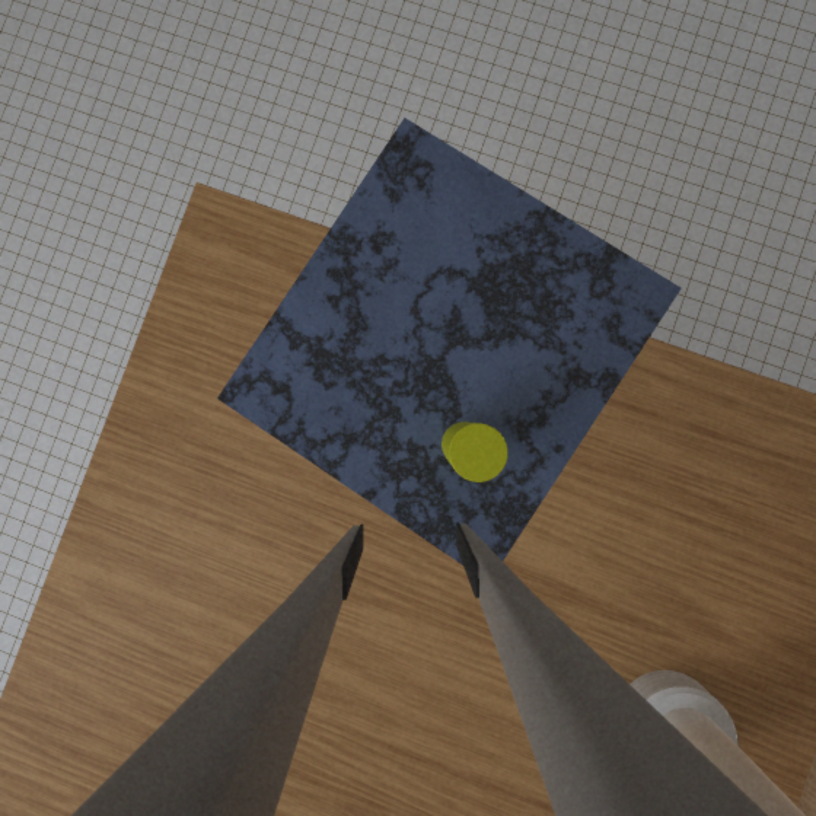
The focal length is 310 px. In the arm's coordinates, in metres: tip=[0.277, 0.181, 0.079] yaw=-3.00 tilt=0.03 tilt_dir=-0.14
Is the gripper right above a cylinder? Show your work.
Cylinder: at (475, 450)
Spot straight below the gripper: (413, 470)
Gap right in the picture ≈ 0.046 m
Gap up in the picture ≈ 0.025 m
Picture right, in the arm's axes = (cos(yaw), sin(yaw)) = (cos(-3.00), sin(-3.00)) = (-0.990, -0.141)
Picture up, in the arm's axes = (-sin(yaw), cos(yaw)) = (0.141, -0.990)
Move = gap right × picture right + gap up × picture up = 0.046 × (-0.990, -0.141) + 0.025 × (0.141, -0.990) = (-0.042, -0.031) m
Goal = tip + move = (0.277, 0.181) + (-0.042, -0.031) = (0.235, 0.150) m
Length of the move = √((-0.042)² + (-0.031)²) = 0.052 m
Lined up (within 0.02 m)? 0.052 ≥ 0.02, so no
